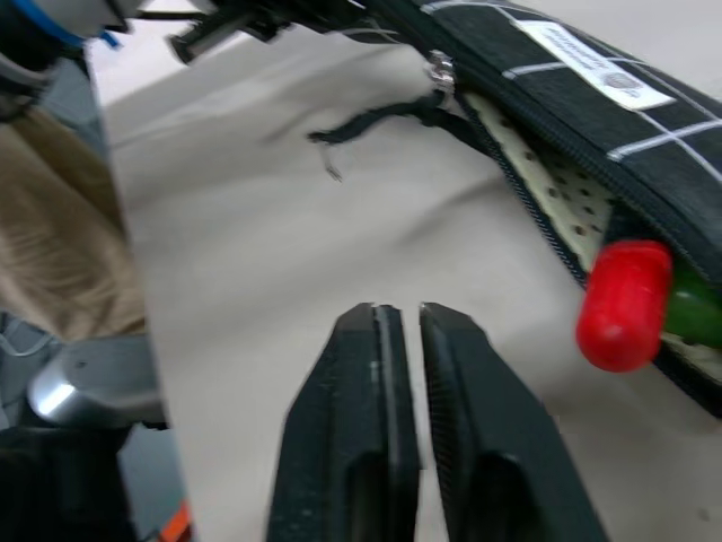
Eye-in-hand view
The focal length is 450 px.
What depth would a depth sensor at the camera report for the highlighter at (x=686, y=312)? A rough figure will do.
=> 108 mm
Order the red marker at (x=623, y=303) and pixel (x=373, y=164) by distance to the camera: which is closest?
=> the red marker at (x=623, y=303)
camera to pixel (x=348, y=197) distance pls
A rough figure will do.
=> 230 mm
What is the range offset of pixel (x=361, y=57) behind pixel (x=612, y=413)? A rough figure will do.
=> 164 mm
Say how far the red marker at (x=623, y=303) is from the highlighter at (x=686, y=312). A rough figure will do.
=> 23 mm
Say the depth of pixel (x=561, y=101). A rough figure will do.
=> 131 mm
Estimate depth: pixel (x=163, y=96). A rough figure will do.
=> 356 mm
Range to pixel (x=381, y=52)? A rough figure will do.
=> 299 mm
